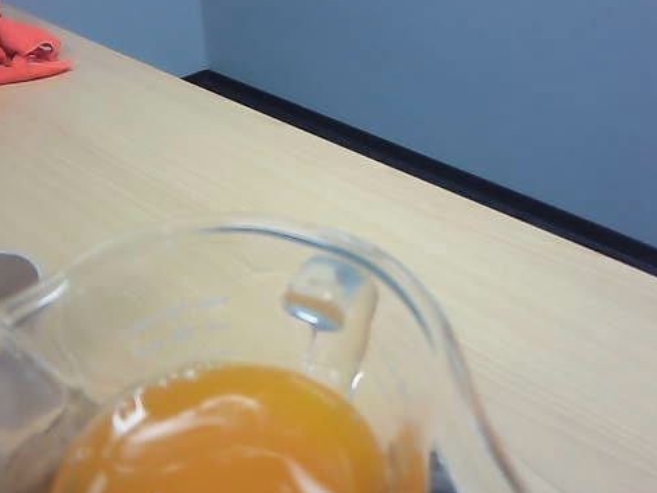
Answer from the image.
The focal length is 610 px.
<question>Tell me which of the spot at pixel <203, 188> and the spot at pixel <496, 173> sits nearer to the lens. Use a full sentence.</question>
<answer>Between the spot at pixel <203, 188> and the spot at pixel <496, 173>, the one more in the foreground is the spot at pixel <203, 188>.</answer>
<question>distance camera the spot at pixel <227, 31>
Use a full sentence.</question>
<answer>The camera sees the spot at pixel <227, 31> at a depth of 230 cm.</answer>
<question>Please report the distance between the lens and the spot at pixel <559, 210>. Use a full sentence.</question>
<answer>The picture puts the spot at pixel <559, 210> at a depth of 167 cm.</answer>
